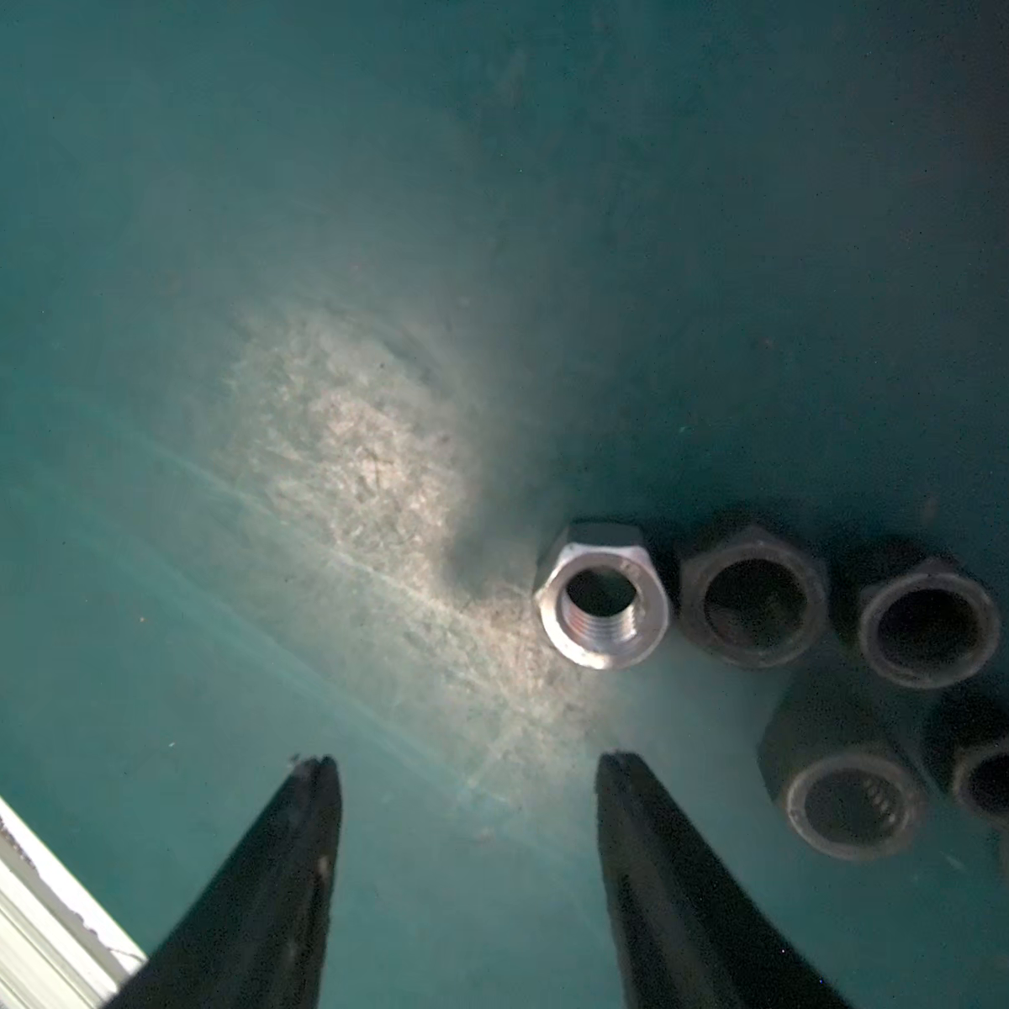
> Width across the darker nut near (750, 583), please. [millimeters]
27mm.
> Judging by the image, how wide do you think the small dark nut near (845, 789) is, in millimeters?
23mm.
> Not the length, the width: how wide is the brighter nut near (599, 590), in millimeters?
23mm.
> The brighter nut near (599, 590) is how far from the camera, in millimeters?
115mm.
